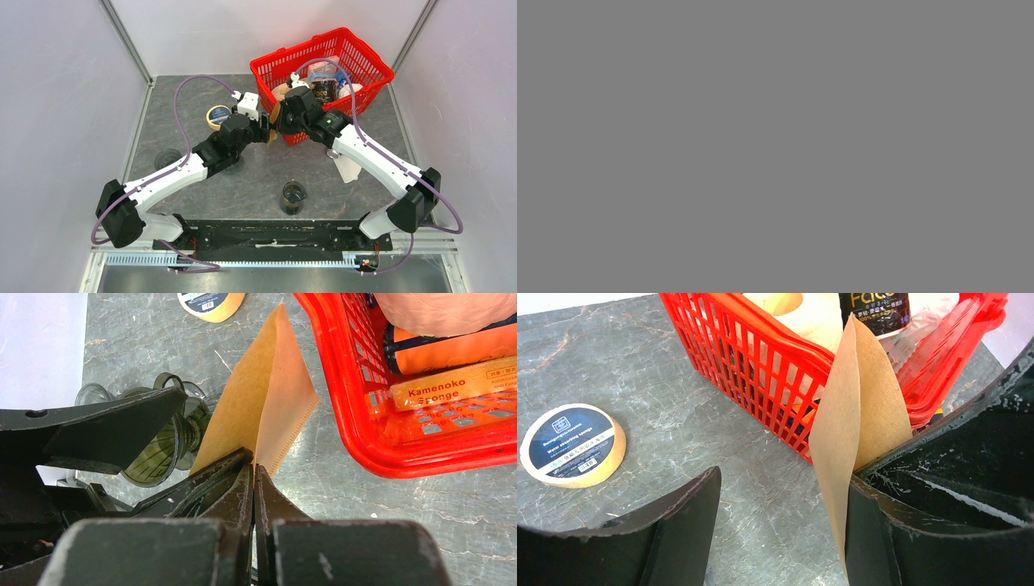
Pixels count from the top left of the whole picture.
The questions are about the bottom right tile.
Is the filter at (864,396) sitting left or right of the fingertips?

Right.

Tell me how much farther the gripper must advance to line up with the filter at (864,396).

Approx. 0.6 inches.

